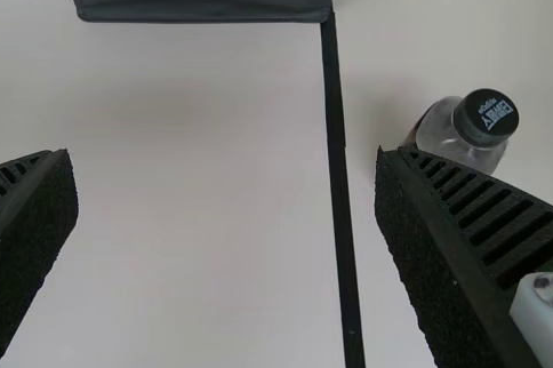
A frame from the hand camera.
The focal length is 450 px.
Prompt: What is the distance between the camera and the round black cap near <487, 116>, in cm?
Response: roughly 30.7 centimeters

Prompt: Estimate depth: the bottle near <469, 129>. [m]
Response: roughly 0.307 meters

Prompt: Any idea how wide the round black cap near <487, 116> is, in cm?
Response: roughly 4.3 centimeters

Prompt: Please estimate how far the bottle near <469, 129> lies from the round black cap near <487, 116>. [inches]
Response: roughly 0.6 inches

